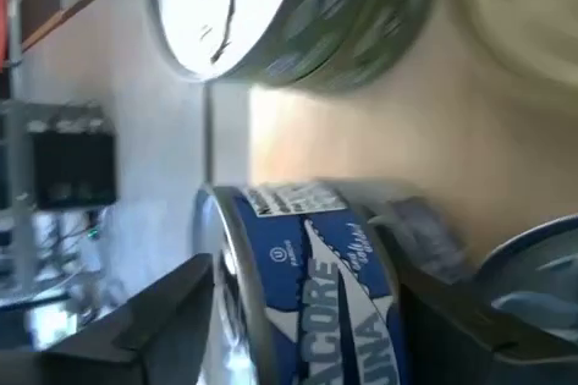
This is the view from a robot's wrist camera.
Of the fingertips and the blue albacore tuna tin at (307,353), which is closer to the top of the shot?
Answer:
the fingertips
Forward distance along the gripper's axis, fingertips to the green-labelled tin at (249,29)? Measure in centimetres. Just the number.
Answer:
1.8
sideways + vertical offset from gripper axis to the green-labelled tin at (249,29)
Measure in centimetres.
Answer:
left: 1.3; up: 6.3
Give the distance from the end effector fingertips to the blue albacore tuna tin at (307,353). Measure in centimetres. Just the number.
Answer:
3.4
